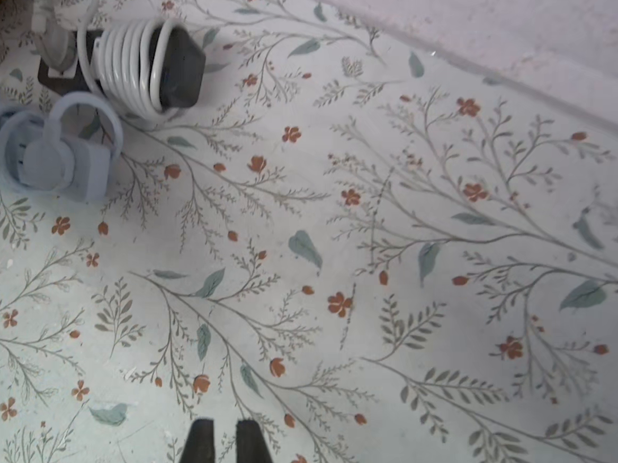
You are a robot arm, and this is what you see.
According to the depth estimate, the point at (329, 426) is 23.5 cm from the camera.
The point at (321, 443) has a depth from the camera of 23.1 cm.
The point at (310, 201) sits 29.5 cm from the camera.
